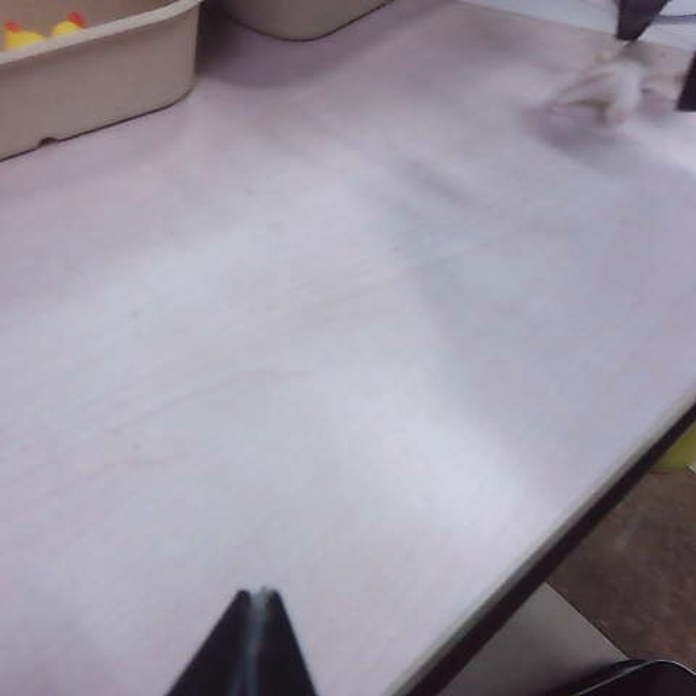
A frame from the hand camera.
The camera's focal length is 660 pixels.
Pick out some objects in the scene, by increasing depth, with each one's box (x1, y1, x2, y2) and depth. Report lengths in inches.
1. yellow rubber duck: [4, 20, 46, 49]; 10.6 in
2. yellow rubber duck: [51, 12, 87, 38]; 11.1 in

